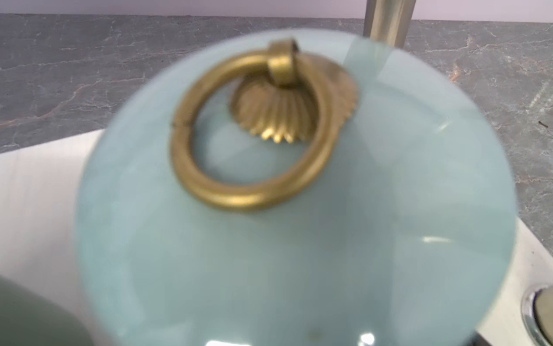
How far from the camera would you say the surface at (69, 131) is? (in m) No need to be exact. approximately 0.29 m
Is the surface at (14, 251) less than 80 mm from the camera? no
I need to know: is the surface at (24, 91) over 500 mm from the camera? no
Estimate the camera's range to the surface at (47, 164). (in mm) approximately 178 mm
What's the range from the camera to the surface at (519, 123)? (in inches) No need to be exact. approximately 10 in
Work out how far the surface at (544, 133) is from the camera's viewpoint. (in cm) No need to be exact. approximately 25 cm
